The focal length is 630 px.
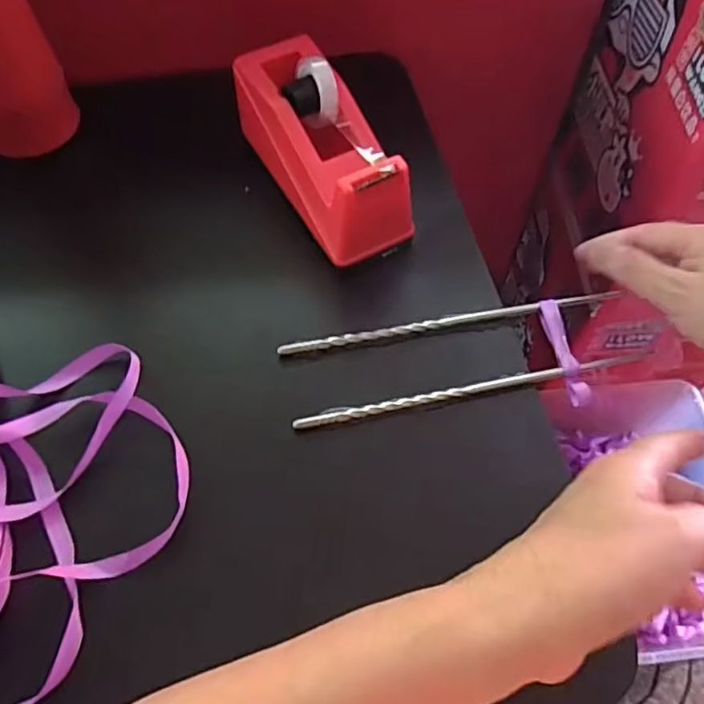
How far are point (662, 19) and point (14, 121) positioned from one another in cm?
48.7

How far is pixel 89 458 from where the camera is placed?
0.343 metres

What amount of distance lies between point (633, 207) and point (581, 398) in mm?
241

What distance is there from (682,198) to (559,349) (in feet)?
0.615

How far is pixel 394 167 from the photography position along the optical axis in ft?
1.228

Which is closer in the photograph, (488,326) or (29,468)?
(29,468)

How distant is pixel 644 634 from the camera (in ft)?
2.335

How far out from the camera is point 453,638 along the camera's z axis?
213 millimetres

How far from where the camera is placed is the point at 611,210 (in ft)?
1.864

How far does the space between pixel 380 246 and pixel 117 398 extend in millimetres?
187

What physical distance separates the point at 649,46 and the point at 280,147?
12.47 inches

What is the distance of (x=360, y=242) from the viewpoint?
400 mm

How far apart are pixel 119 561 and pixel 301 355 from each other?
0.151 meters

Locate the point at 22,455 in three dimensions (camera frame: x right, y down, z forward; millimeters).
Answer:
(-178, 56, 341)

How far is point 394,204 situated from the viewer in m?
0.388

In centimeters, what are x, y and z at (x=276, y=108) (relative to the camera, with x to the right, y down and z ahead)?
(-4.8, -15.5, 40.3)

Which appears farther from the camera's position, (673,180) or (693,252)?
(673,180)

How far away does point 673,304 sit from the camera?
13.74 inches

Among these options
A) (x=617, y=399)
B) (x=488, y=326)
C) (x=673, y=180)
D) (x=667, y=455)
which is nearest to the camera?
(x=667, y=455)

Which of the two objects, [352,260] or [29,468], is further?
[352,260]

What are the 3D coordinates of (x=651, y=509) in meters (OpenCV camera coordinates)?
(0.110, 0.058, 0.231)

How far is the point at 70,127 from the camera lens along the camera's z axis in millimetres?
483

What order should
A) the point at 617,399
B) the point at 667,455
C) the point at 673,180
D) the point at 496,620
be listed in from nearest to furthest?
the point at 496,620 < the point at 667,455 < the point at 673,180 < the point at 617,399
